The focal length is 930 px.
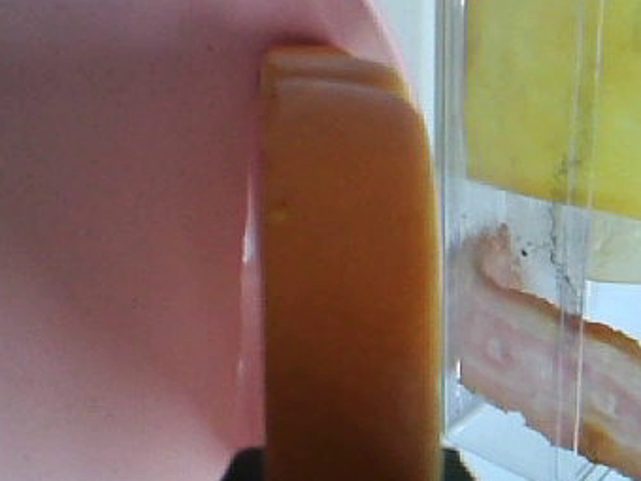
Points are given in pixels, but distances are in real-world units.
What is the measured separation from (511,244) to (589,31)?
69mm

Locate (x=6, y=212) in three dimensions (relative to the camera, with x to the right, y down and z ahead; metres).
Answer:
(-0.055, -0.005, 0.166)

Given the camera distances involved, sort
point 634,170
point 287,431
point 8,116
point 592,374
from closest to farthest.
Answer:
point 287,431 < point 8,116 < point 634,170 < point 592,374

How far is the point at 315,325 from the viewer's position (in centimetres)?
9.1

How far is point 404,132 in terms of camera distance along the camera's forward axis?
0.10m

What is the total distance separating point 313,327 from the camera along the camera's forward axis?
91 mm

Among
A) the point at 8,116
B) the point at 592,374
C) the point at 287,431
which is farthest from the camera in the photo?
the point at 592,374

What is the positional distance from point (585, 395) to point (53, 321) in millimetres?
164

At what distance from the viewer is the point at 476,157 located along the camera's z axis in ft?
0.94

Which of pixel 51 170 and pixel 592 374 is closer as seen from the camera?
pixel 51 170

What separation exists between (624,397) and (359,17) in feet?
0.46

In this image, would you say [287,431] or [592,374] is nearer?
[287,431]

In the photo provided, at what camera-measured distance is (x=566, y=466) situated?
28.4cm

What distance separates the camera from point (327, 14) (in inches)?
7.44

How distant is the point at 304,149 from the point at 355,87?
13 mm

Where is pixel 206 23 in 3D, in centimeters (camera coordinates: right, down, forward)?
(-2.2, -4.1, 17.8)

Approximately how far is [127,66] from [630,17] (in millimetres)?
133

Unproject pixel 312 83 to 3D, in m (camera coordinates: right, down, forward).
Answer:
(-0.001, -0.018, 0.105)

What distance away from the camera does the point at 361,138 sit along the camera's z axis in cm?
9.8

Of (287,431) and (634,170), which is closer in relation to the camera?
(287,431)

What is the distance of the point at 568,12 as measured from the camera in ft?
0.81

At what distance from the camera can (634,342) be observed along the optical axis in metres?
0.26
